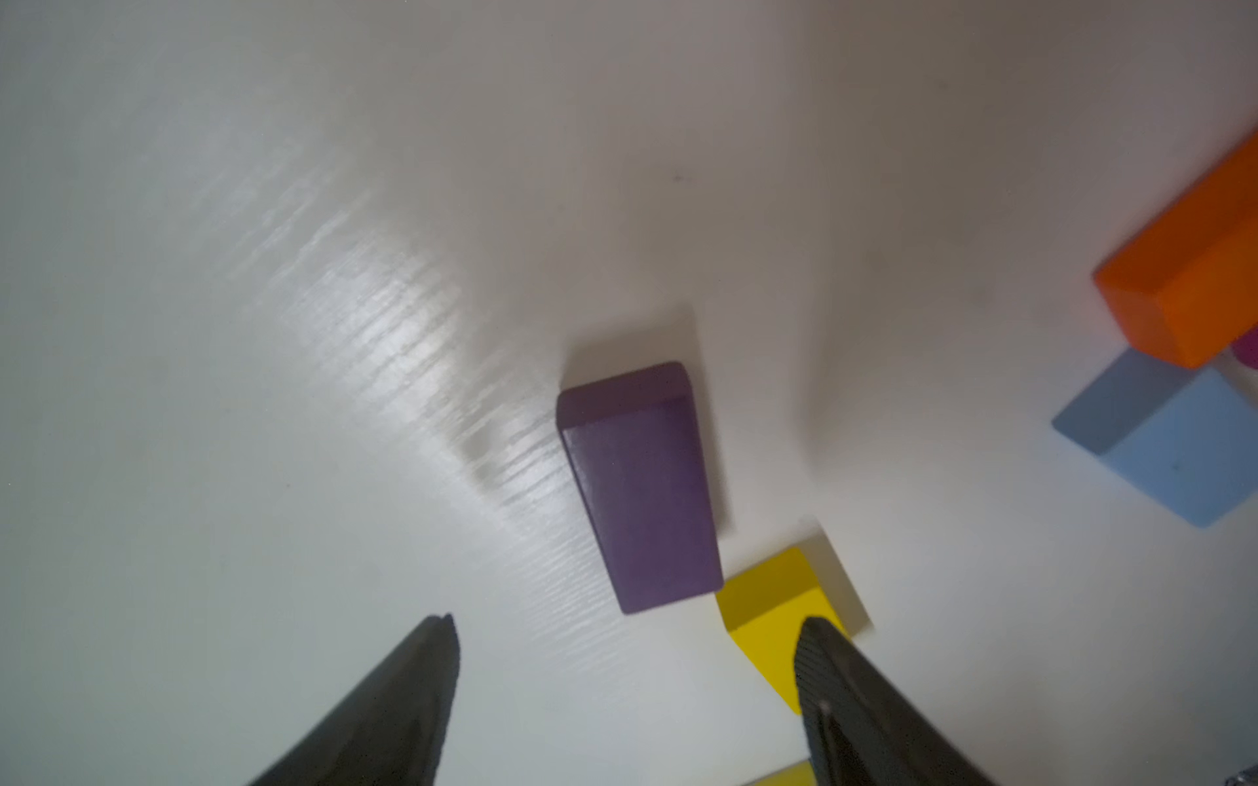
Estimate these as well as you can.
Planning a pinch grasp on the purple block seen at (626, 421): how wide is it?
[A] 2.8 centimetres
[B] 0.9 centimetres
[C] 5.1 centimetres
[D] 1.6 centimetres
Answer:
[A]
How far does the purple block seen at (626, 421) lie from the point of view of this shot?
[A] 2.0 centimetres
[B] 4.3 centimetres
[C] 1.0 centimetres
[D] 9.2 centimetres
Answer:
[D]
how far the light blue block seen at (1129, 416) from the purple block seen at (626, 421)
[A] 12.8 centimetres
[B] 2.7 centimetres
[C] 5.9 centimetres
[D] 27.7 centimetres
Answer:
[A]
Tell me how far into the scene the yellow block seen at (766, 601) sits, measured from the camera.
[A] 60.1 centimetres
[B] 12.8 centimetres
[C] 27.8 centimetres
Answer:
[B]
